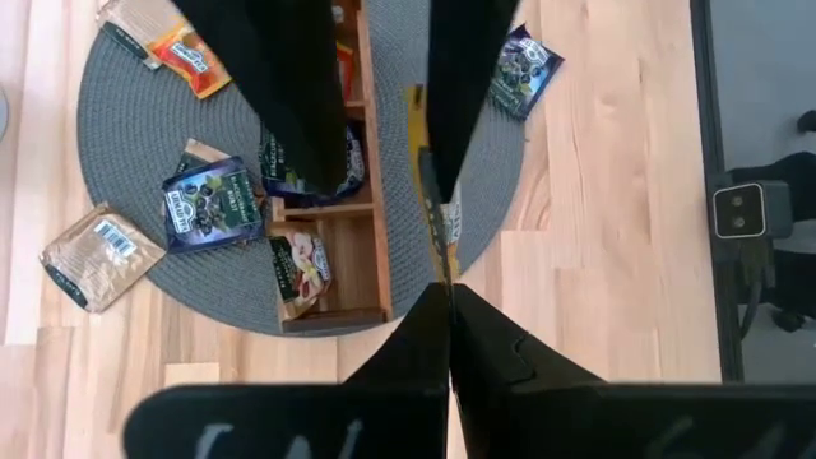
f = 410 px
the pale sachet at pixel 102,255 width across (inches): 3
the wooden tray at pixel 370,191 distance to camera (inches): 13
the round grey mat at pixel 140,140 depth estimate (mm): 335
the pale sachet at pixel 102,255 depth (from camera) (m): 0.32
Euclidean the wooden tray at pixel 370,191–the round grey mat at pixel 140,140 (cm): 19
